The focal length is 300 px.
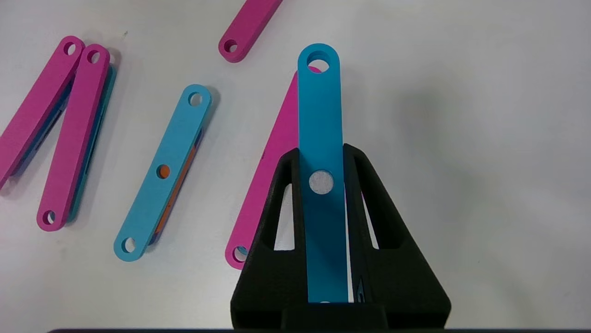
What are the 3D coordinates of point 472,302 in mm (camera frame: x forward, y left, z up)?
(168, -98, -74)

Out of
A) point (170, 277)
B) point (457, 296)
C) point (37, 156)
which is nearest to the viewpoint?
point (457, 296)

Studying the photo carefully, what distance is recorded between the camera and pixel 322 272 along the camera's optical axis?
0.415 ft

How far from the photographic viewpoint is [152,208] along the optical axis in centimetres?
18.7

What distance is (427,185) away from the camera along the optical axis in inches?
7.00

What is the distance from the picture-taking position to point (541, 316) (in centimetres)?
16.2

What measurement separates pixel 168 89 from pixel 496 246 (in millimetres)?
228

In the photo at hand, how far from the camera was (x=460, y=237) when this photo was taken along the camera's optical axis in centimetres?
17.2

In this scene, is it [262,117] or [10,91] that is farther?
[10,91]

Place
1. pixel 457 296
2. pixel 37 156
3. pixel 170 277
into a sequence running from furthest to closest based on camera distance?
pixel 37 156 → pixel 170 277 → pixel 457 296

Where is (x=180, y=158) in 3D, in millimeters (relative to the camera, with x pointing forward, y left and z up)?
(188, 73, 8)

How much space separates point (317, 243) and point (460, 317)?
0.10 meters

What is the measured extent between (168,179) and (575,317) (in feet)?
0.80

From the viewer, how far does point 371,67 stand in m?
0.19

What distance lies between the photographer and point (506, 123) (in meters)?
0.18

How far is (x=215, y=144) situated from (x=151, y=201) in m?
0.05

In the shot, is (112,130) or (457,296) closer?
(457,296)

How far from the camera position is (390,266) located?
0.266 ft

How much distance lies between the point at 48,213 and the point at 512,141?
29.8 cm

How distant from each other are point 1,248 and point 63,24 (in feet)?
0.56

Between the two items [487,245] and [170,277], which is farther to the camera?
[170,277]

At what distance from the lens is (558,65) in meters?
0.18

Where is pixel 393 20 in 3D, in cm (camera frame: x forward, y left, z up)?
(19.2, -6.1, 9.6)
